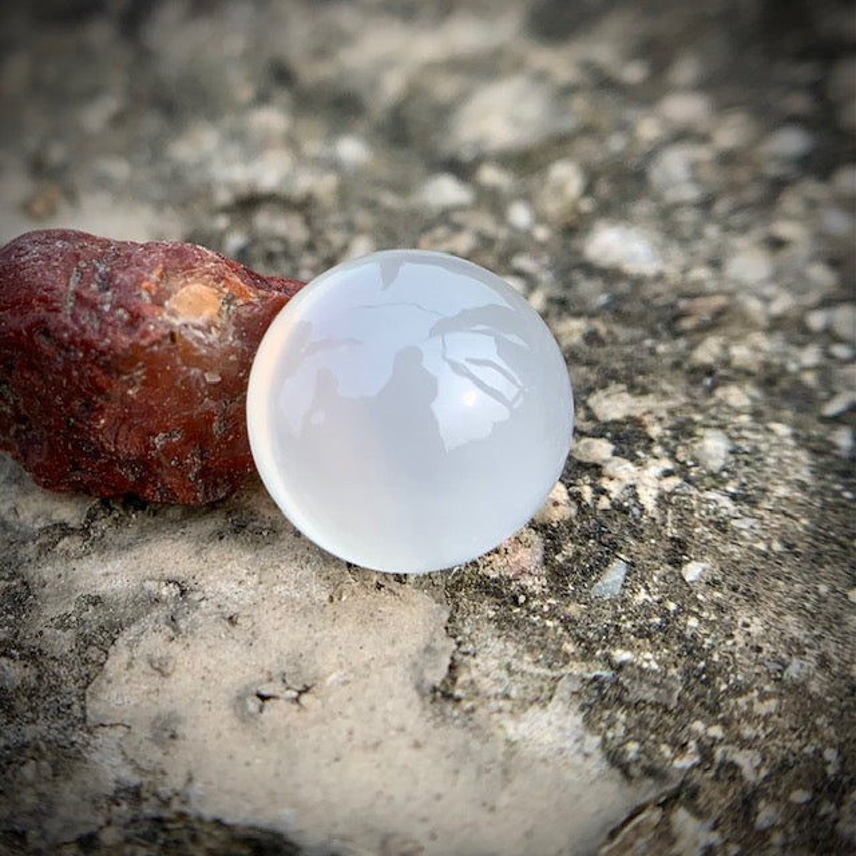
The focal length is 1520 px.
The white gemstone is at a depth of 6.4cm.
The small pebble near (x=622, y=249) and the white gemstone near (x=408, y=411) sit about 2.8cm from each other.
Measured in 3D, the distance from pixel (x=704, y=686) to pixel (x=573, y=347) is 2.2cm.
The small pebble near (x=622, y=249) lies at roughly 8.7cm from the camera.
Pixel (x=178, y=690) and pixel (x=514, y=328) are 2.2cm apart.
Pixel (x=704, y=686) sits 6.7cm from the camera.
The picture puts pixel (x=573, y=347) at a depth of 8.1cm.
